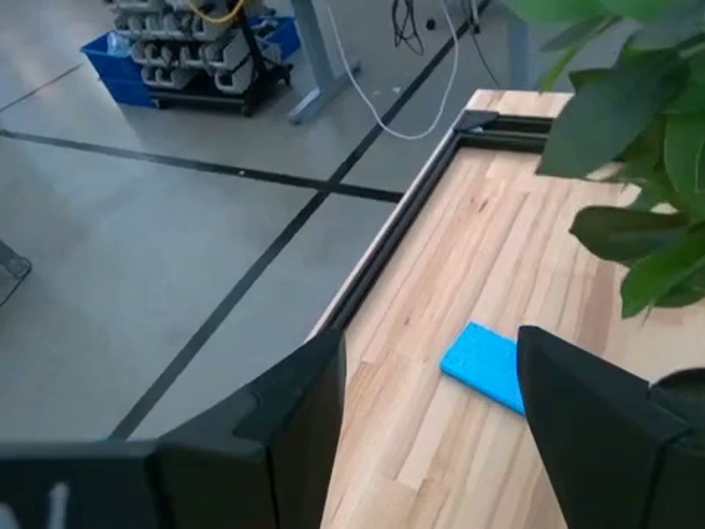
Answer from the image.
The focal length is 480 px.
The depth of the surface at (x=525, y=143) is 0.71 meters.
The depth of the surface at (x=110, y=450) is 0.04 meters.
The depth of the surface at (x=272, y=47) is 3.15 meters.
